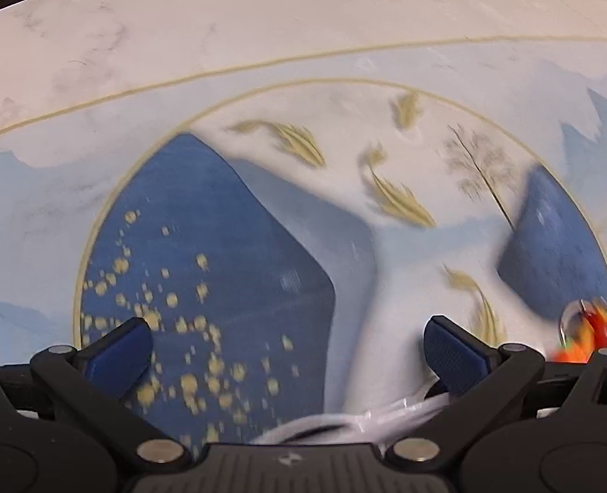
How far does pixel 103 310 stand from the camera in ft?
0.53

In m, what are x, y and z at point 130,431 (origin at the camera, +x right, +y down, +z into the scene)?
(-0.029, 0.033, 0.067)

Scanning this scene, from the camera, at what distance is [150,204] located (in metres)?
0.19

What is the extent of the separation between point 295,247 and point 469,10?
0.877ft

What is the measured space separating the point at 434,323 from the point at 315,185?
88 mm

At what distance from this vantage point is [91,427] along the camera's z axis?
6.7cm

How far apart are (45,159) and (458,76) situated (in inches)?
9.90

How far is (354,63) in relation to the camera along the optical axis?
0.25 metres

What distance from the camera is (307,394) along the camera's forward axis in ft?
0.50

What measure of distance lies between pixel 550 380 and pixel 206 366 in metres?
0.12

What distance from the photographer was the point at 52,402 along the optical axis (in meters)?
0.08

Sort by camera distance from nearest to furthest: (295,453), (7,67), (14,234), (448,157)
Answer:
(295,453)
(14,234)
(448,157)
(7,67)

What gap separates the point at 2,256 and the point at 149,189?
0.08 metres

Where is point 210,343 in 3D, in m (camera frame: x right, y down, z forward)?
(-0.035, 0.037, 0.160)

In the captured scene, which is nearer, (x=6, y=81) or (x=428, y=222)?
(x=428, y=222)

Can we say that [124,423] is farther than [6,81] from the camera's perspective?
No

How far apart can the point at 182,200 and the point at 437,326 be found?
0.12m

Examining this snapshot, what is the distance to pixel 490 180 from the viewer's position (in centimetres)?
21.0

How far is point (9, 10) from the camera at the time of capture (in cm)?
28.4

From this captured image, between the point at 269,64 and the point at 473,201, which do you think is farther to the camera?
the point at 269,64

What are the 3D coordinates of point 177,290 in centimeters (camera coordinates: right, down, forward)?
(-5.0, 1.8, 17.0)

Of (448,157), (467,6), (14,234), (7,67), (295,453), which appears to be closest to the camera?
(295,453)

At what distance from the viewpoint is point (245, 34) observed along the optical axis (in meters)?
0.26
